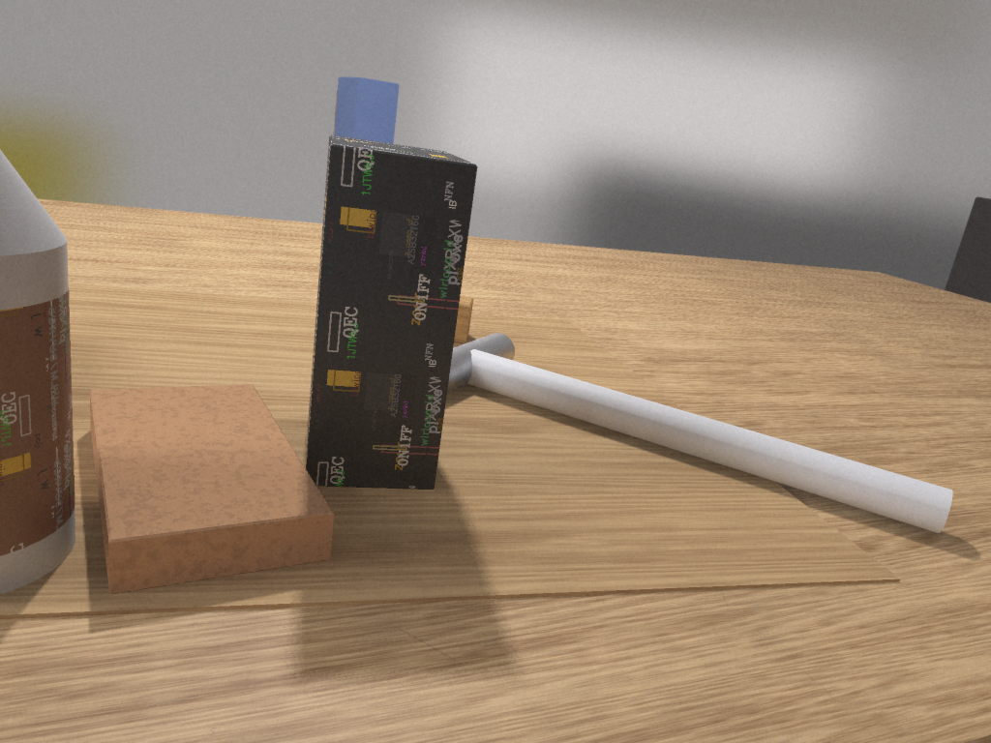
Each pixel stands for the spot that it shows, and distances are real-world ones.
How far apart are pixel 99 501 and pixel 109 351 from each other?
0.674 ft

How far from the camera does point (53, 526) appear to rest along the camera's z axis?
10.66 inches

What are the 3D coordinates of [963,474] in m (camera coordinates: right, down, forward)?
(0.319, 0.070, 0.514)

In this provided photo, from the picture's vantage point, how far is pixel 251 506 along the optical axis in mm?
294

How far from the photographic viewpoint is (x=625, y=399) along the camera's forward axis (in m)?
0.479

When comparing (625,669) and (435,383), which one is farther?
(435,383)

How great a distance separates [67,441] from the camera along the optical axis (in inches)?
10.72

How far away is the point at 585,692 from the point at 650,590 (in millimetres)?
75

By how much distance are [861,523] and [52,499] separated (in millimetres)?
391

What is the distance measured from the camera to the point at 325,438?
35.5cm

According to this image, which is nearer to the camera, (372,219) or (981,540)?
(372,219)

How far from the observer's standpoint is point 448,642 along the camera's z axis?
272 mm

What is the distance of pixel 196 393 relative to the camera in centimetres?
39.3

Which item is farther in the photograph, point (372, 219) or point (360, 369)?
point (360, 369)

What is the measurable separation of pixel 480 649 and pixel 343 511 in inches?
4.11

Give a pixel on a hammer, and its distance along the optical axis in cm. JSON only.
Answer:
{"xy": [702, 435], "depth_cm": 45.4}

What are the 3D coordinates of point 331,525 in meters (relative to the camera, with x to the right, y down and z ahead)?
(-0.065, 0.061, 0.301)

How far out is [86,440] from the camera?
1.224ft
